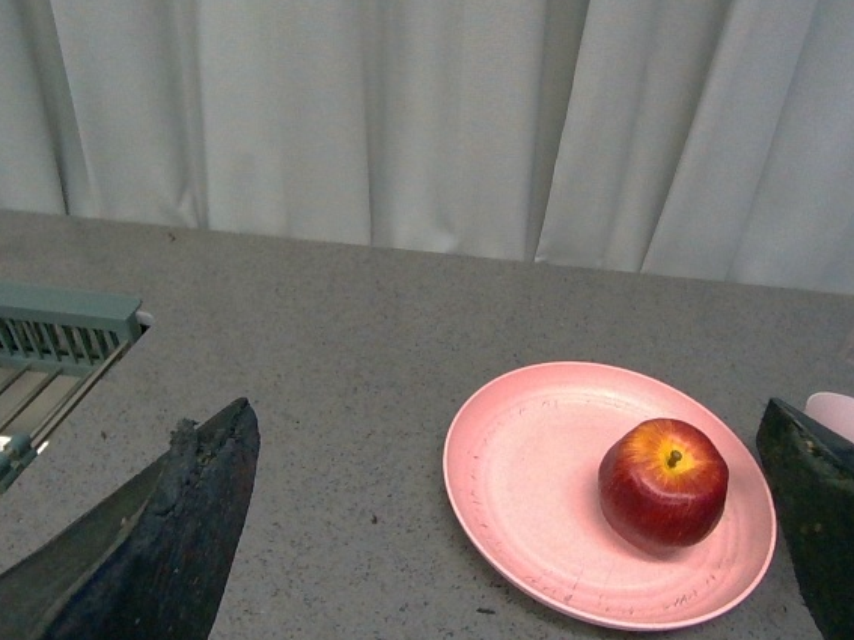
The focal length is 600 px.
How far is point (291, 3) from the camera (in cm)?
60.1
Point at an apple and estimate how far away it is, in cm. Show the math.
Pixel: (664, 482)
Opposite edges: (618, 532), (710, 440)
Size in pixels = sqrt((710 - 618)^2 + (532 - 440)^2) = 130 px
True size ≈ 8.2 cm
Depth = focal length * true size / size in pixels = 600 * 8.2 / 130 = 37.8 cm
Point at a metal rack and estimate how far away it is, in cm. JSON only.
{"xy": [41, 336], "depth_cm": 63.3}
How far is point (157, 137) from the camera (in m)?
0.709
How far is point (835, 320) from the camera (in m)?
0.662
